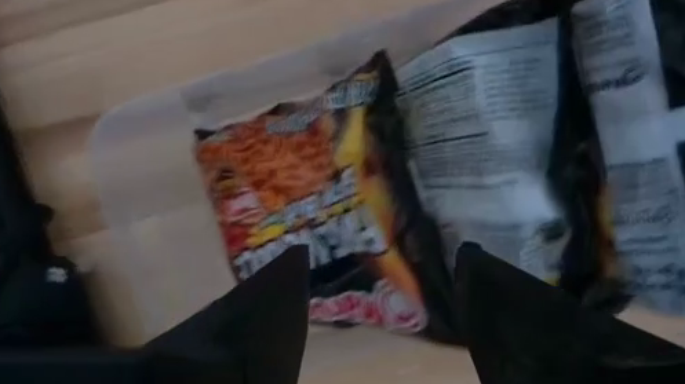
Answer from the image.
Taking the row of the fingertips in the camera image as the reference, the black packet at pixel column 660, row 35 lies above it.
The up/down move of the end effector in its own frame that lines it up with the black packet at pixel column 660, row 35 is 2.1 inches up.
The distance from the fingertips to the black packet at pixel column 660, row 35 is 4.0 inches.
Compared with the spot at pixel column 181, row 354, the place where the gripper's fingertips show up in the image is higher.
